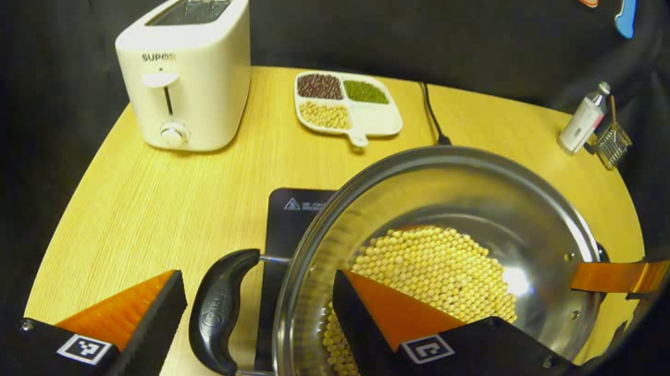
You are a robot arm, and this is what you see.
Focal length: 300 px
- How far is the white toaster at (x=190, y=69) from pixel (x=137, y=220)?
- around 17.0 cm
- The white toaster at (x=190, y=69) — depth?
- around 21.2 cm
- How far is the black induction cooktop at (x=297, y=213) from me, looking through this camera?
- around 24.5 cm
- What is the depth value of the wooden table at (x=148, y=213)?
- around 24.3 cm
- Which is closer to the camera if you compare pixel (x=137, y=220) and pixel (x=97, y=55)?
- pixel (x=137, y=220)
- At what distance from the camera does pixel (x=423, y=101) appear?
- around 48.1 cm
